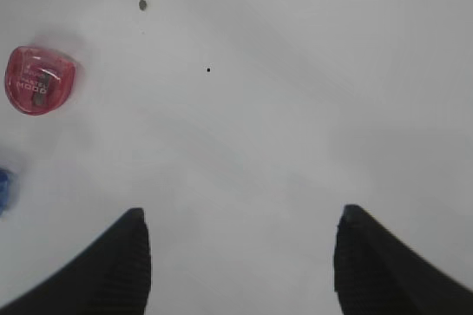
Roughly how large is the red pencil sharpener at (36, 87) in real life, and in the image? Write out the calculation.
Real span ≈ 4.2 cm
Edge pixels: (30, 115), (46, 50)
Span in pixels = √((46 − 30)² + (115 − 50)²) = 67 px
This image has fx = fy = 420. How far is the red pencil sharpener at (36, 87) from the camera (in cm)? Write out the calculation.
Depth = focal length × real span ÷ span in pixels = 420 × 4.2 ÷ 67 = 26.3 cm
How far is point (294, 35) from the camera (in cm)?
28.4
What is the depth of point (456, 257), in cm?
32.5
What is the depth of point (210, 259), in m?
0.315
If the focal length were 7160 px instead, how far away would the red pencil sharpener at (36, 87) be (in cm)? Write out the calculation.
Depth = focal length × real span ÷ span in pixels = 7160 × 4.2 ÷ 67 = 448.8 cm
